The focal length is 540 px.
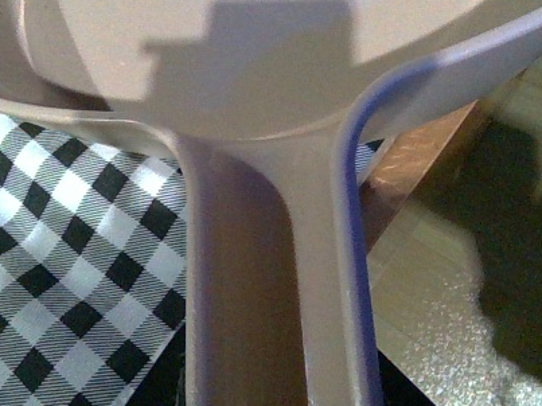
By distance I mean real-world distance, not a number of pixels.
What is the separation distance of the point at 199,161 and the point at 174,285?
0.268 ft

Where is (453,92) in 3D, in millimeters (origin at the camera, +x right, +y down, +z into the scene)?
(34, -21, 105)

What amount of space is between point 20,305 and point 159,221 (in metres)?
0.051

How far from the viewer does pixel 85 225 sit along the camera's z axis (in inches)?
6.75

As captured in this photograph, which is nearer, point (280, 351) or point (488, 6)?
point (280, 351)

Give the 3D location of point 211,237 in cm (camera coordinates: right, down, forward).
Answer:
(-1.0, 0.6, 9.0)

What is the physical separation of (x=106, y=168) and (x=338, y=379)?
0.122m

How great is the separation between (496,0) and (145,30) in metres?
0.110

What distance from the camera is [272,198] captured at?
0.327 ft

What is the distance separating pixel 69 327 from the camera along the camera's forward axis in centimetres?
16.0

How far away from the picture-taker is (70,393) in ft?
0.499

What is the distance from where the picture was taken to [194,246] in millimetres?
87

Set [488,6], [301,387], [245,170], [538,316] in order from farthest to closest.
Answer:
1. [538,316]
2. [488,6]
3. [245,170]
4. [301,387]

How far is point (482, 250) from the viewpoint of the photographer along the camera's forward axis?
70.2 cm

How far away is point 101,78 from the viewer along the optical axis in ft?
0.585

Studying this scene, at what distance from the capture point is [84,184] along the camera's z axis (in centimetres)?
17.4

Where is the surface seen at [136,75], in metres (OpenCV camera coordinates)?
(-0.045, -0.042, 0.178)

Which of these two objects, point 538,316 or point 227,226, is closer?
point 227,226

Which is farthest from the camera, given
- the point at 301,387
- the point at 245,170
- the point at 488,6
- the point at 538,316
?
the point at 538,316

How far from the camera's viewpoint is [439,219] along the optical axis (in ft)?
2.368

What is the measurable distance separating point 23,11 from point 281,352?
170 mm

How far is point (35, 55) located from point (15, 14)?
0.068ft

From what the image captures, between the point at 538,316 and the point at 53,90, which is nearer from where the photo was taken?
the point at 53,90
